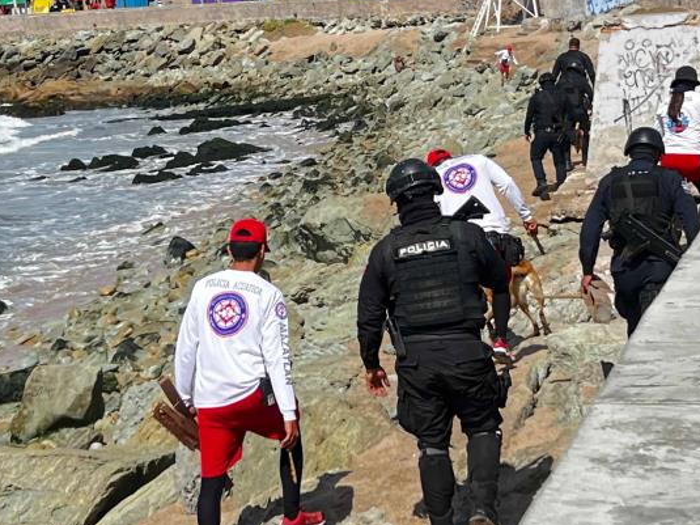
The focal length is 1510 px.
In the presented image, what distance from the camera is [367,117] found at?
39.2m

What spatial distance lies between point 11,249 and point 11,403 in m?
11.4

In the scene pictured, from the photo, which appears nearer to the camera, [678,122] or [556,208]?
[678,122]

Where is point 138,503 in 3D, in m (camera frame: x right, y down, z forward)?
(-1.26, 1.44, 9.03)

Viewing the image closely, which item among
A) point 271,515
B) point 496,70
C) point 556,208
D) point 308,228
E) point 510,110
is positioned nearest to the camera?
point 271,515

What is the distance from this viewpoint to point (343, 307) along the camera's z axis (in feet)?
45.7

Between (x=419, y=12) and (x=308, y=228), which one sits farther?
(x=419, y=12)

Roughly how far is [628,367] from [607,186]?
3.12 metres

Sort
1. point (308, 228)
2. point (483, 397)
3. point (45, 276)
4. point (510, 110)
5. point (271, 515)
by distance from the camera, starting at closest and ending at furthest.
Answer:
point (483, 397)
point (271, 515)
point (308, 228)
point (45, 276)
point (510, 110)

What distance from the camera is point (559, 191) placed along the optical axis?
15.4m

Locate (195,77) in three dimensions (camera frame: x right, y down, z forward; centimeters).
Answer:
(-658, -786, 6441)

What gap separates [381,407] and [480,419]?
2936 millimetres

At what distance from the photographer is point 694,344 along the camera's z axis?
16.8ft

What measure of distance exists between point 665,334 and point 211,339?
2.36 m

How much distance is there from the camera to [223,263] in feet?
61.8

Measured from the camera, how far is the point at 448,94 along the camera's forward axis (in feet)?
115

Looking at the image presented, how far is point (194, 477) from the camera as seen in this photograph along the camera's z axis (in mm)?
8594

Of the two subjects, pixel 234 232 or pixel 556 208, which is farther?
pixel 556 208

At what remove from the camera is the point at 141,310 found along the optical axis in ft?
59.1

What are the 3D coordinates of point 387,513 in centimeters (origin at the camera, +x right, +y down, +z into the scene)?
(19, 126, 754)

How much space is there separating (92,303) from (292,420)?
42.3ft

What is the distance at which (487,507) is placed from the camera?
6.26 meters

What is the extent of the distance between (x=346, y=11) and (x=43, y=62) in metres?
16.5
